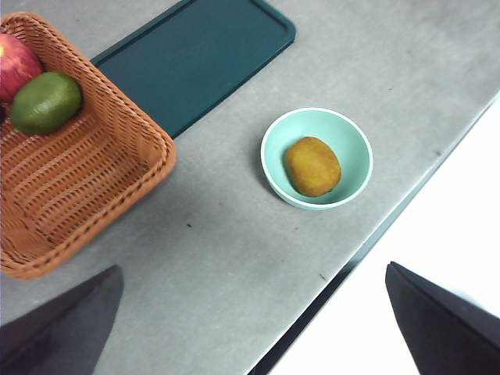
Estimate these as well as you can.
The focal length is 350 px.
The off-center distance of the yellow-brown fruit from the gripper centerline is 6 cm to the right.
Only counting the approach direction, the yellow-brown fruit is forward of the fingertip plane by 27 cm.
